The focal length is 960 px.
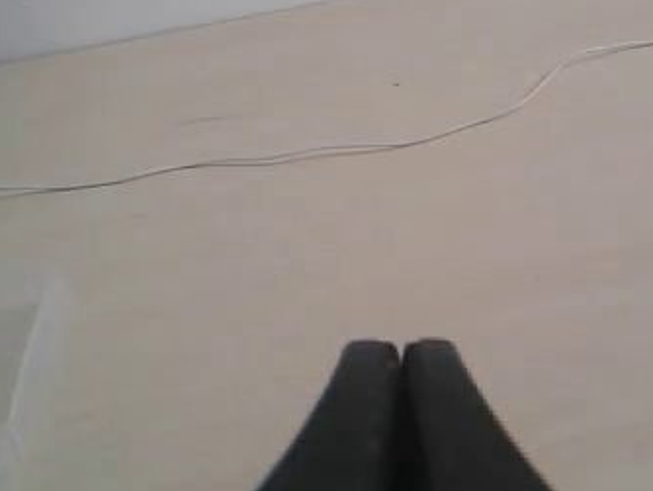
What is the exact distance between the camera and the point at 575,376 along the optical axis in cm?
36.2

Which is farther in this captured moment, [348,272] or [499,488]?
[348,272]

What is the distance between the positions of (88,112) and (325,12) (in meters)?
0.18

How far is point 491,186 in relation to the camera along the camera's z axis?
465 mm

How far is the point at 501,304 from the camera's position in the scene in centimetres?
39.9

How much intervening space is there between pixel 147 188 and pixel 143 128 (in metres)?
0.07

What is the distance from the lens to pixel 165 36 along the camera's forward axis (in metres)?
0.68

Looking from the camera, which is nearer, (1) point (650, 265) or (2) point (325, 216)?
(1) point (650, 265)

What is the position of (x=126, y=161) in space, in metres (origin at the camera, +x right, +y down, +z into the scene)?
(-0.112, -0.048, 0.548)

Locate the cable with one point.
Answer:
(362, 149)

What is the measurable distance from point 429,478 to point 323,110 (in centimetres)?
47.6

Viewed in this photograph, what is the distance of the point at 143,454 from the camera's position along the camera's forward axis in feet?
1.23

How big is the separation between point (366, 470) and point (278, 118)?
1.564 feet

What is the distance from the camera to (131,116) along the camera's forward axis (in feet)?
1.93

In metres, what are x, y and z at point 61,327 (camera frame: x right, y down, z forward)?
(-0.116, 0.035, 0.441)

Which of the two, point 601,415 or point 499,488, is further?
point 601,415

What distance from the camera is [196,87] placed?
0.60 m

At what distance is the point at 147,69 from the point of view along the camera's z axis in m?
0.64
